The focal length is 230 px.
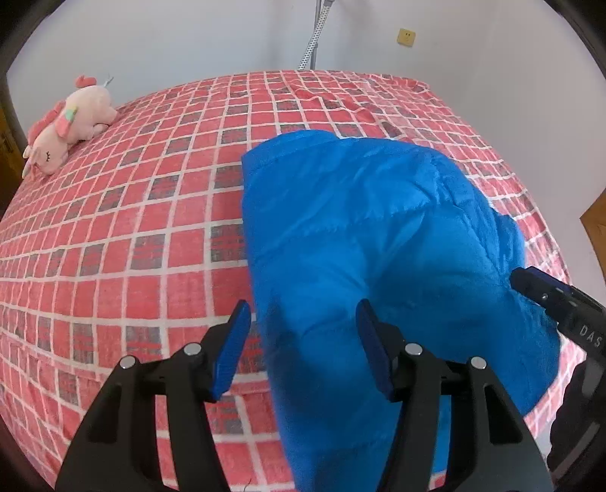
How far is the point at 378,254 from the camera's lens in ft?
0.469

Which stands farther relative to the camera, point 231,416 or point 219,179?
point 219,179

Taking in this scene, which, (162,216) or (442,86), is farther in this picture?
(442,86)

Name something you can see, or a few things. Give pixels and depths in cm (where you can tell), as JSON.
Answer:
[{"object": "blue jacket", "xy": [378, 246], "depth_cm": 14.5}, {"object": "bed", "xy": [113, 246], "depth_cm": 20.6}, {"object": "yellow socket plate", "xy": [406, 37]}]

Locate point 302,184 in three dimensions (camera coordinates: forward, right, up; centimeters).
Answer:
(18.3, -0.2, 5.2)

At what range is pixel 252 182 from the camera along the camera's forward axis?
0.669ft

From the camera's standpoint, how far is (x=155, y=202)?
244 mm

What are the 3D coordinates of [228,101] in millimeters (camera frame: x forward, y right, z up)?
(398, -159, 309)

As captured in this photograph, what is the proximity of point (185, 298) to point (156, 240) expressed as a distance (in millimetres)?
81

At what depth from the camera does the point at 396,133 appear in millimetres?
358

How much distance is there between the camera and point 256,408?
0.146 meters

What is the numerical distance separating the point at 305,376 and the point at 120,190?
1.117ft

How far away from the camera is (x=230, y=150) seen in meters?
0.302

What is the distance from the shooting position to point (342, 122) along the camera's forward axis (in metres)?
0.365

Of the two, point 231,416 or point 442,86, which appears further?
point 442,86

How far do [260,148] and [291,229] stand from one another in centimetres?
12.3

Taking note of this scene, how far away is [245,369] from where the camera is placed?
16.2 cm

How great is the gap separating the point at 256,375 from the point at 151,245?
172 mm
